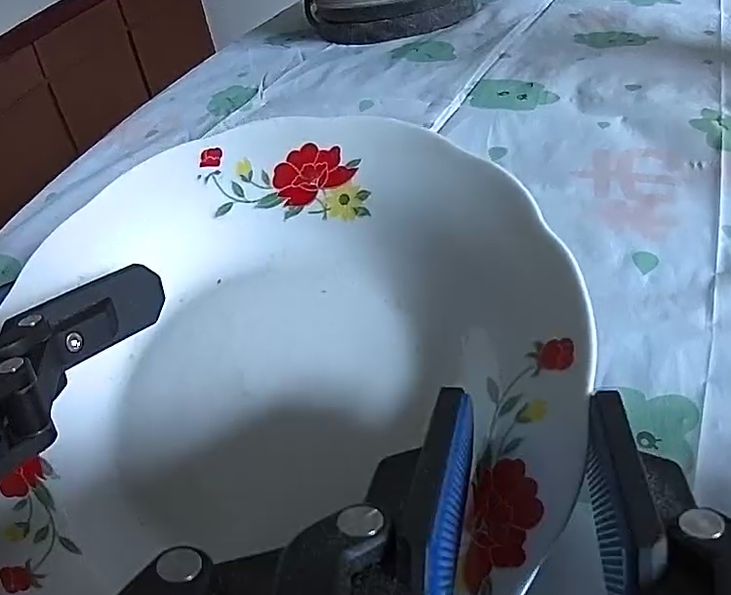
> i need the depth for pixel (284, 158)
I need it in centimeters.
19.0 cm
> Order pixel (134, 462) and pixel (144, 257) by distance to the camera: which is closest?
Pixel (134, 462)
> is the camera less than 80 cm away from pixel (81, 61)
Nope
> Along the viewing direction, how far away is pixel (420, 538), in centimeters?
7.8 cm
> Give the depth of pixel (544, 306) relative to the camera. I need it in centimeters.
13.3 cm
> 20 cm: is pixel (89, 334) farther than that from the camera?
Nope
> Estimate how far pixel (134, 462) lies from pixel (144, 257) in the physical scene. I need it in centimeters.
6.5 cm
